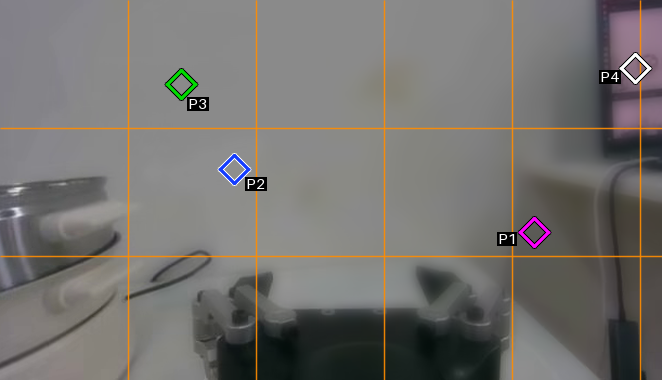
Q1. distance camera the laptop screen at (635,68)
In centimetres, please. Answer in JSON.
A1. {"answer_cm": 55.0}

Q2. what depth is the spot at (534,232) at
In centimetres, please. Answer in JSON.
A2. {"answer_cm": 67.3}

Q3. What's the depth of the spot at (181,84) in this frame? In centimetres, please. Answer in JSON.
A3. {"answer_cm": 62.1}

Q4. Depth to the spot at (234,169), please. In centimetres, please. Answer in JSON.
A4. {"answer_cm": 64.3}

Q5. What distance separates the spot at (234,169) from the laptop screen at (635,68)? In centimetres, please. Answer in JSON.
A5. {"answer_cm": 66.7}

